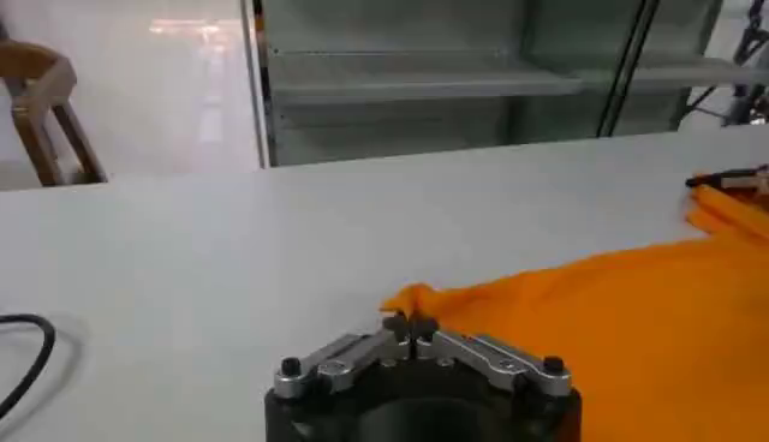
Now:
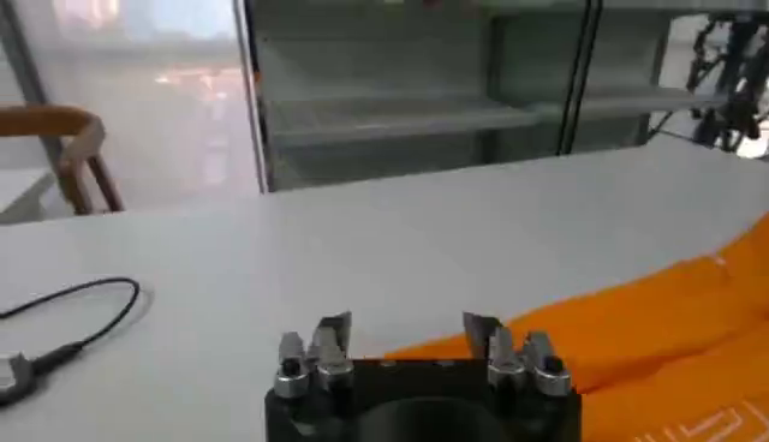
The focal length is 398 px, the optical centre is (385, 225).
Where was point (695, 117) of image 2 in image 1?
[736, 93]
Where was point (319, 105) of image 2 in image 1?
[328, 58]
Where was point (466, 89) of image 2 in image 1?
[494, 49]
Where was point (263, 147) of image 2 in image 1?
[264, 105]
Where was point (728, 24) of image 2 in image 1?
out of view
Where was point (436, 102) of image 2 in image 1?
[462, 62]
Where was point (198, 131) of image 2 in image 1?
[189, 83]
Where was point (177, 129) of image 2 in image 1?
[164, 79]
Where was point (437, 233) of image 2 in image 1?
[515, 240]
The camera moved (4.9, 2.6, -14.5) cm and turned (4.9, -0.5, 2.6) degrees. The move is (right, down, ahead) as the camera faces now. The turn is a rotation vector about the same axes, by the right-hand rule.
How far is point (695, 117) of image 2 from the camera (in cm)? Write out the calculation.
In image 1: (736, 93)
Lens distortion: small
Corrected for the turn = (736, 93) rotated by (-4.9, 0.5, -2.6) degrees = (728, 114)
Shift in x = 728 - 695 = 33 px
Pixels from centre = 728 - 385 = 343 px
Depth = (focal length · move right - pixels from centre · move ahead) / shift = (398 · 4.9 - 343 · (-14.5)) / 33 = (1950.2 - (-4973.5)) / 33 = 6923.7 / 33 = 209.8 cm
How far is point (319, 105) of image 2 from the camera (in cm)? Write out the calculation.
In image 1: (328, 58)
Lens distortion: small
Corrected for the turn = (328, 58) rotated by (-4.9, 0.5, -2.6) degrees = (327, 99)
Shift in x = 327 - 319 = 8 px, too small to triangulate
Estimated depth ≈ 136.3 cm
